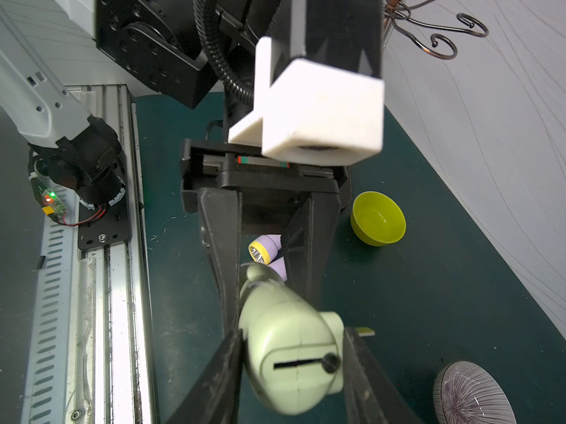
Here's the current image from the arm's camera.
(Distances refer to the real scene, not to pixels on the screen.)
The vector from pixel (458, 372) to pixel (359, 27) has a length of 47.2 centimetres.
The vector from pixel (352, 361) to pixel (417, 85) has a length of 79.9 centimetres.
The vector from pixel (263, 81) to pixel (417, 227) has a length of 57.6 centimetres.
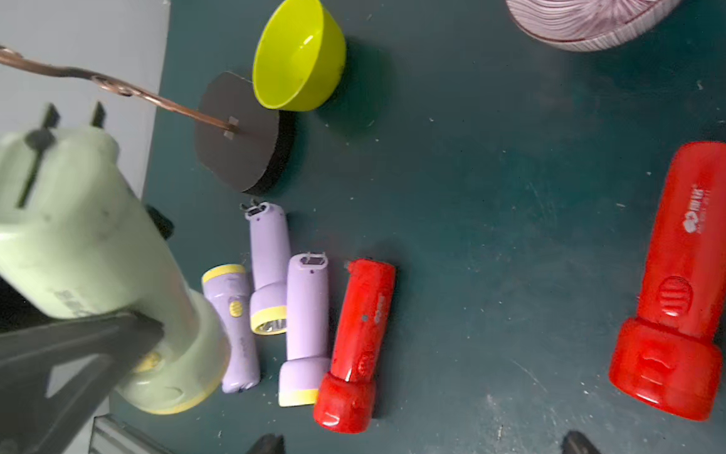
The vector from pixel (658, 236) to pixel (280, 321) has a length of 32.0 centimetres.
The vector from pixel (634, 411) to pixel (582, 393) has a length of 2.8 centimetres.
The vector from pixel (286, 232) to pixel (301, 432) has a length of 17.9 centimetres.
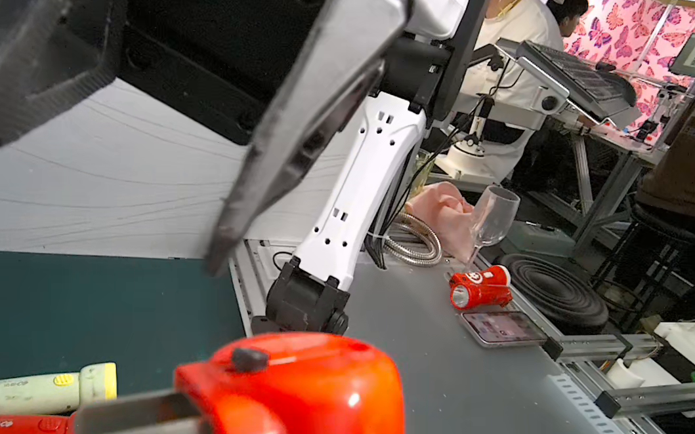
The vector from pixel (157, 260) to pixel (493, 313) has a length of 57.2 centimetres.
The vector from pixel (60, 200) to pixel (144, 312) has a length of 23.0 centimetres.
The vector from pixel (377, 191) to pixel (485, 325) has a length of 37.6 centimetres.
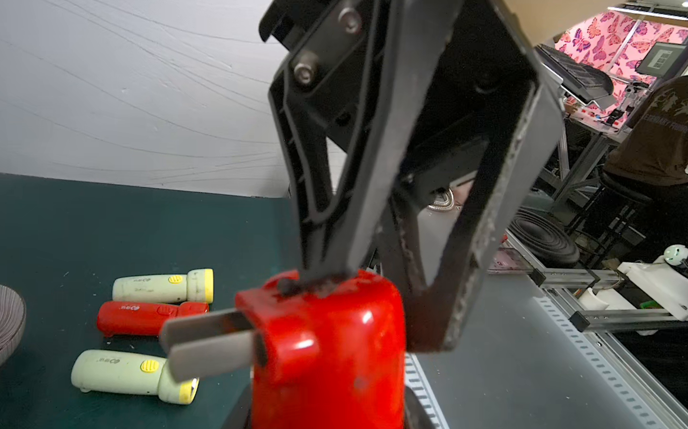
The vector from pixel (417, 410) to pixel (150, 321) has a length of 39.1 centimetres.
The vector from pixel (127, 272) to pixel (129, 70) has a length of 34.4 centimetres.
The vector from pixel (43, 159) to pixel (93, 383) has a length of 51.2 centimetres.
